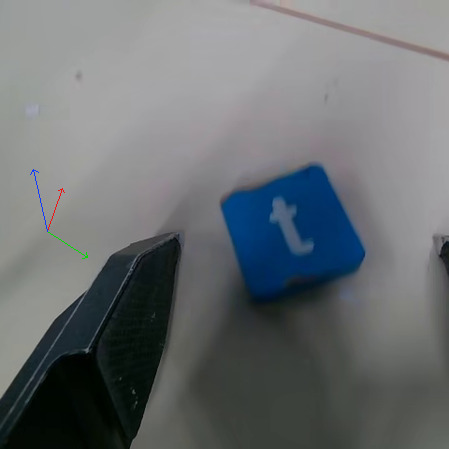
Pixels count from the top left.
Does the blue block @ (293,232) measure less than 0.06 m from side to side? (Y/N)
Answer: Y
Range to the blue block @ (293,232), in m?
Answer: 0.094 m
